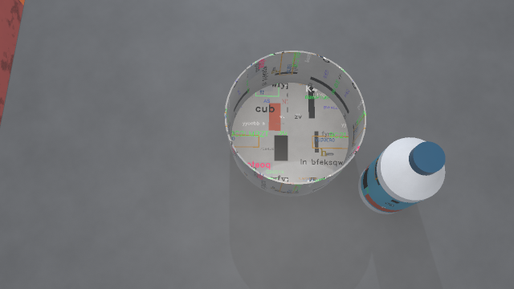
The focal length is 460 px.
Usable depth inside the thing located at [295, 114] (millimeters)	83 mm
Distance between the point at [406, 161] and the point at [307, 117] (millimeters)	177 mm
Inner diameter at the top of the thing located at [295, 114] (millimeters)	153 mm
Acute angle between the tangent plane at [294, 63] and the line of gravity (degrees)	1°
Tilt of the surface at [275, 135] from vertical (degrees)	90°
